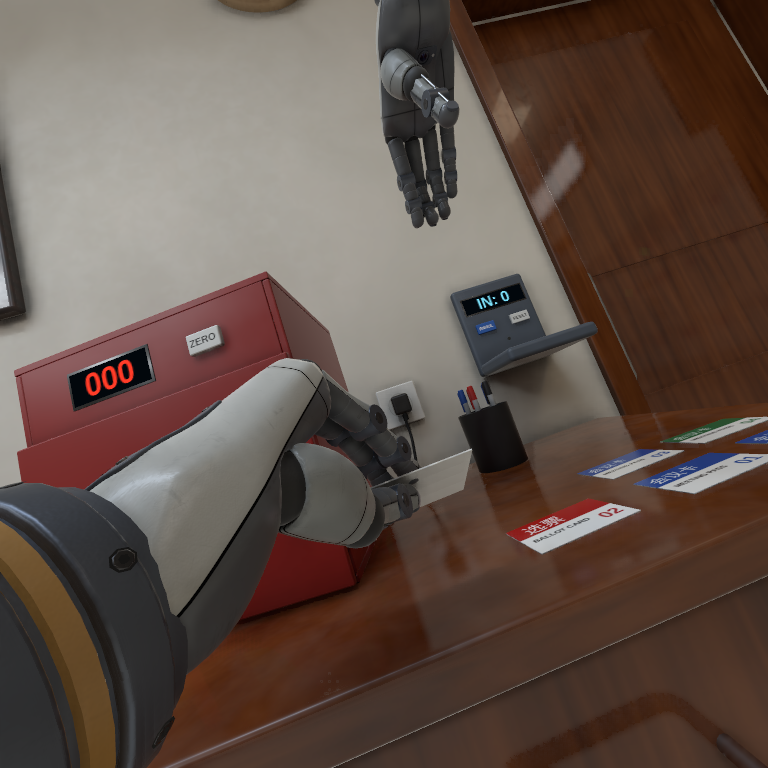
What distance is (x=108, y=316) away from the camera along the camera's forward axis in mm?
685

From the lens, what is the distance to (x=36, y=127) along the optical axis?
751mm

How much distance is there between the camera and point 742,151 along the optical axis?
99.9cm

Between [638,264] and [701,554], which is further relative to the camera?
[638,264]

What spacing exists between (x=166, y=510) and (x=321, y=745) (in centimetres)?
17.9

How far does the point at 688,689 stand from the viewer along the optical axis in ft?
0.598

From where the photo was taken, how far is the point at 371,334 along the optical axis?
70.6 cm

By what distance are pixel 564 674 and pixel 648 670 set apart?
4.9 cm

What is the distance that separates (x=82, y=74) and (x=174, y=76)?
0.709ft

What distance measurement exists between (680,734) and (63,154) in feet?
4.226

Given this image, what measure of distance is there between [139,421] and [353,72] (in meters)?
0.985

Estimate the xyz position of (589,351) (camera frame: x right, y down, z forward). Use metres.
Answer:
(0.462, -0.073, 0.723)

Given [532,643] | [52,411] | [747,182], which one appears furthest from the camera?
[747,182]

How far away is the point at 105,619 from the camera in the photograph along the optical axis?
48 mm

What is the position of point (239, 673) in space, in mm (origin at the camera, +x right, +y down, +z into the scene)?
(-94, 188, 209)

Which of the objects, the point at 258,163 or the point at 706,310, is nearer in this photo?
the point at 258,163

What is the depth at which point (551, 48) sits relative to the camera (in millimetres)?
1036

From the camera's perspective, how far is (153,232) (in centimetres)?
72.1

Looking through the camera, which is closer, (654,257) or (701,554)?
(701,554)

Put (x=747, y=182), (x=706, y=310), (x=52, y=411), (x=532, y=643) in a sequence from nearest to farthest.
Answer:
(x=532, y=643)
(x=52, y=411)
(x=706, y=310)
(x=747, y=182)

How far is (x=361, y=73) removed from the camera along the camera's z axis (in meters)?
0.820

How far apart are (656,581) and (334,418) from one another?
0.199 m

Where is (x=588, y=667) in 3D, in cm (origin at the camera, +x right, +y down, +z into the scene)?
(11.5, 16.0, 18.2)
